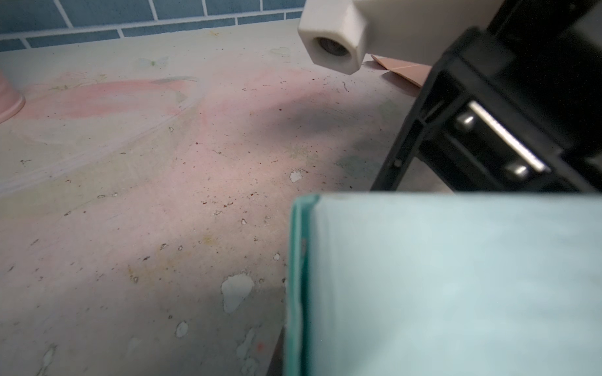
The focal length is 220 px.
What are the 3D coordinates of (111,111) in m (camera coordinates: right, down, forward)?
(-0.203, -0.076, 0.242)

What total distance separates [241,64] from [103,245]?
11.68 inches

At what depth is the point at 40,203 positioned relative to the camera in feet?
0.516

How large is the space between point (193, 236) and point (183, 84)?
22.4 cm

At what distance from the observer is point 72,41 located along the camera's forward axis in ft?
1.236

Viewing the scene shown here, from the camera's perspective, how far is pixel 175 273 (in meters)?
0.130

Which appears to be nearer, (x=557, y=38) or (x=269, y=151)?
(x=557, y=38)

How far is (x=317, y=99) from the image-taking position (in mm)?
292

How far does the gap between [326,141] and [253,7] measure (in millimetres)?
447

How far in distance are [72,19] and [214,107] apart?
0.321m

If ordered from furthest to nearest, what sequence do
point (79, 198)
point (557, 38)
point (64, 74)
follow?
point (64, 74) → point (79, 198) → point (557, 38)

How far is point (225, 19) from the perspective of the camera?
49.3 cm

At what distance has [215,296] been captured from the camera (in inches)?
4.85

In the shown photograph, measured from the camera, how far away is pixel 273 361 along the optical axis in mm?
95

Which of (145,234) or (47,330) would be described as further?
(145,234)

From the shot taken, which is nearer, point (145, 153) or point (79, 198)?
point (79, 198)

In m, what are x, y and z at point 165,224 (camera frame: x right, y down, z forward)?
(-0.096, 0.024, 0.153)

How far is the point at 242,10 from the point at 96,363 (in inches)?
23.31

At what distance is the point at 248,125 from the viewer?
9.52 inches

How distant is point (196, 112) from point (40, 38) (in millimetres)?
332

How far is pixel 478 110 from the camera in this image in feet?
0.243

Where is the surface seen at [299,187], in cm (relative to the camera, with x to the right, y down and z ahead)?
(-0.2, 0.1, 18.5)

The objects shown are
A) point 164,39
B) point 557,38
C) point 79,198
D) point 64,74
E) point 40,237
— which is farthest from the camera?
point 164,39
